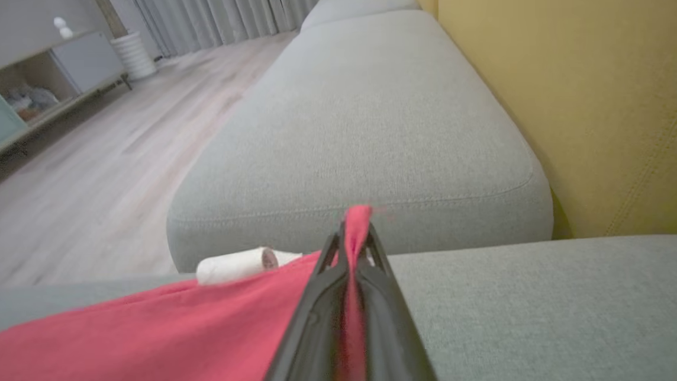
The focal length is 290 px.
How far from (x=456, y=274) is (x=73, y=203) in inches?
61.15

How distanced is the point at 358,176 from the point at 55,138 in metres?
2.495

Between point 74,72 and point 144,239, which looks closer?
point 144,239

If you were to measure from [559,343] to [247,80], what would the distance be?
2.196 meters

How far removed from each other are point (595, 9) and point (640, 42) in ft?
0.259

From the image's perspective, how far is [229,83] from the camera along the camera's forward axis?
2.083 meters

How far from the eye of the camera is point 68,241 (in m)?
1.014

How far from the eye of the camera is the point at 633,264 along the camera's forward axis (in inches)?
8.26

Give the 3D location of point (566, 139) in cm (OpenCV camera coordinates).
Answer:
(30.1, -6.8, 37.1)

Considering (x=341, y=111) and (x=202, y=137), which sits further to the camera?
(x=202, y=137)

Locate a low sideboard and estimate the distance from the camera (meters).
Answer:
(36,89), 1.957 meters

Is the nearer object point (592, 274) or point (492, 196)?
point (592, 274)

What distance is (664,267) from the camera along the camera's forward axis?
0.201 m

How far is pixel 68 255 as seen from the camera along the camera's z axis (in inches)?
37.66

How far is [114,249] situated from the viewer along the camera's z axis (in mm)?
927

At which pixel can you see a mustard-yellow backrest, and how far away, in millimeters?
(621, 89), 283 millimeters

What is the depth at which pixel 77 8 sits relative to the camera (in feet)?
7.961

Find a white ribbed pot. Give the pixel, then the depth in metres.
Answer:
(131, 55), 2.609 metres

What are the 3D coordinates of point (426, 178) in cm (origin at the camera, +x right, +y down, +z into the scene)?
(10.9, -1.4, 35.5)

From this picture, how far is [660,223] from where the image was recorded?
0.291m
